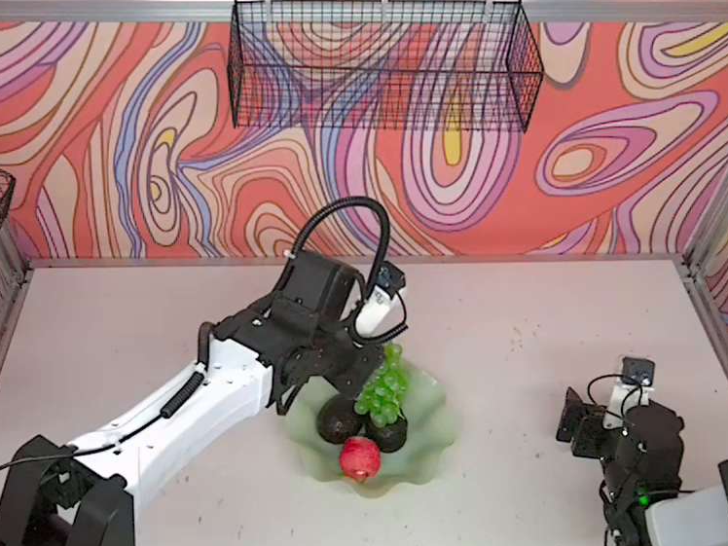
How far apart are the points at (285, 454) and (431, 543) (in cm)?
22.5
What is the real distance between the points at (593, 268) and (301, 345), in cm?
81.5
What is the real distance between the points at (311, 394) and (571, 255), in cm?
58.5
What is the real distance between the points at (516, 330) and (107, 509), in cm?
82.6
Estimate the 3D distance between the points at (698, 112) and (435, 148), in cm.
39.6
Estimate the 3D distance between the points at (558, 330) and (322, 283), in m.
0.602
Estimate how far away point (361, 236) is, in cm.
124.9
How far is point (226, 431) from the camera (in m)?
0.597
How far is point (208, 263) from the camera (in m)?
1.277
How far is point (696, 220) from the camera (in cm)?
123.7
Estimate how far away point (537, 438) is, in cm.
102.3
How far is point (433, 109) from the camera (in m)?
1.070
